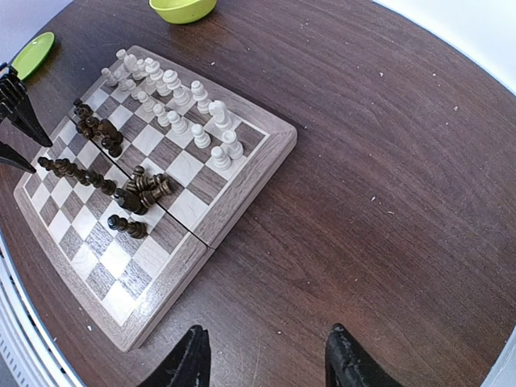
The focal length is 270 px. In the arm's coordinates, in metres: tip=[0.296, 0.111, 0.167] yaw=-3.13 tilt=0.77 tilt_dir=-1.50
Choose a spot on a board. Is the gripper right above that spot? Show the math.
Board: at (126, 280)
Going straight down, the gripper lands at: (276, 308)
Gap right in the picture: about -0.144 m
Gap up in the picture: about 0.023 m
Picture right, in the arm's axes = (cos(yaw), sin(yaw)) = (cos(-3.13), sin(-3.13)) = (-1.000, -0.012)
Picture up, in the arm's axes = (-sin(yaw), cos(yaw)) = (0.012, -1.000)
Move = gap right * picture right + gap up * picture up = -0.144 * (-1.000, -0.012) + 0.023 * (0.012, -1.000) = (0.144, -0.021) m
Goal = tip + move = (0.296, 0.111) + (0.144, -0.021) = (0.440, 0.090) m
Distance to move = sqrt(0.144^2 + (-0.021)^2) = 0.146 m
Lined up (within 0.02 m)? 0.146 >= 0.02, so no
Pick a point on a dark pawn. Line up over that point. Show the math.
Dark pawn: at (137, 230)
Going straight down, the gripper lands at: (276, 308)
Gap right in the picture: about -0.126 m
Gap up in the picture: about 0.069 m
Picture right, in the arm's axes = (cos(yaw), sin(yaw)) = (cos(-3.13), sin(-3.13)) = (-1.000, -0.012)
Picture up, in the arm's axes = (-sin(yaw), cos(yaw)) = (0.012, -1.000)
Move = gap right * picture right + gap up * picture up = -0.126 * (-1.000, -0.012) + 0.069 * (0.012, -1.000) = (0.127, -0.067) m
Goal = tip + move = (0.296, 0.111) + (0.127, -0.067) = (0.423, 0.044) m
Distance to move = sqrt(0.127^2 + (-0.067)^2) = 0.144 m
Already lined up (within 0.02 m)? 0.144 >= 0.02, so no
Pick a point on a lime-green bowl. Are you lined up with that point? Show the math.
Lime-green bowl: at (174, 11)
Going straight down, the gripper lands at: (276, 308)
Gap right in the picture: about -0.131 m
Gap up in the picture: about 0.381 m
Picture right, in the arm's axes = (cos(yaw), sin(yaw)) = (cos(-3.13), sin(-3.13)) = (-1.000, -0.012)
Picture up, in the arm's axes = (-sin(yaw), cos(yaw)) = (0.012, -1.000)
Move = gap right * picture right + gap up * picture up = -0.131 * (-1.000, -0.012) + 0.381 * (0.012, -1.000) = (0.136, -0.379) m
Goal = tip + move = (0.296, 0.111) + (0.136, -0.379) = (0.432, -0.268) m
Distance to move = sqrt(0.136^2 + (-0.379)^2) = 0.403 m
Lined up (within 0.02 m)? 0.403 >= 0.02, so no
